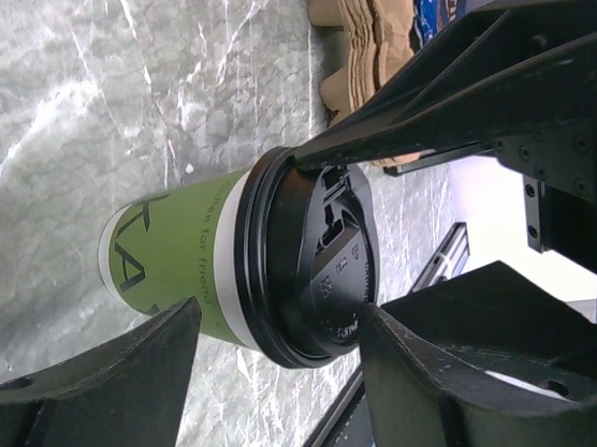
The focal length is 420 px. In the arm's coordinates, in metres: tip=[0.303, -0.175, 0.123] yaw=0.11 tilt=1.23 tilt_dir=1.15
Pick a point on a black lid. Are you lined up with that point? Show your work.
Black lid: pixel (310, 243)
Going straight down, the gripper lands at: (277, 309)
Error right in the image ~ 0.004 m
Error up in the image ~ 0.023 m
Image right, in the arm's axes = (cos(yaw), sin(yaw)) = (cos(0.11), sin(0.11)) = (0.994, 0.110)
Image up, in the arm's axes = (-sin(yaw), cos(yaw)) = (-0.110, 0.994)
Move = error right * image right + error up * image up = 0.004 * (0.994, 0.110) + 0.023 * (-0.110, 0.994) = (0.001, 0.023) m
New position = tip + move = (0.303, -0.175) + (0.001, 0.023) = (0.304, -0.152) m
Length of the move = sqrt(0.001**2 + 0.023**2) = 0.023 m
Lined up (within 0.02 m)? 0.023 >= 0.02, so no
